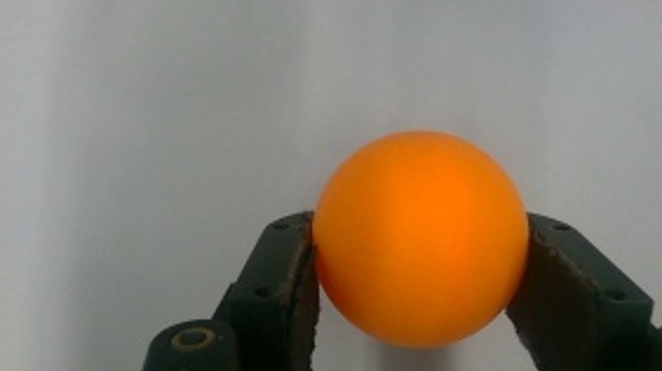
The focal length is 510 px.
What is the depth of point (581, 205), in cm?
14.3
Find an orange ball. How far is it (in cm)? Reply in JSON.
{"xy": [421, 228], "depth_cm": 7.2}
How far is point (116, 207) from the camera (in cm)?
15.1
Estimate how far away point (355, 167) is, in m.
0.080
